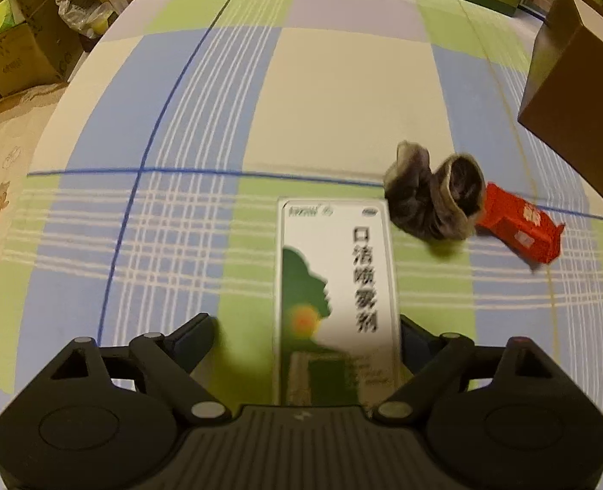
Checking: how far is the small red packet at (521, 227) from pixel (144, 341)? -> 20.2 cm
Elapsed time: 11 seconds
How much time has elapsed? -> 11 seconds
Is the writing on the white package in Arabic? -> No, the large writing on it is in Chinese characters.
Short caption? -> A black gripper reaches around a white and green package on a checked tablecloth.
i need the depth for the small red packet at (521, 227) -> 16.2 cm
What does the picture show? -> A black two-fingered gripper is over a colourful checked cloth, with a white and green package with Chinese writing between its fingers and a brown crumpled-looking object and a small red item nearby.
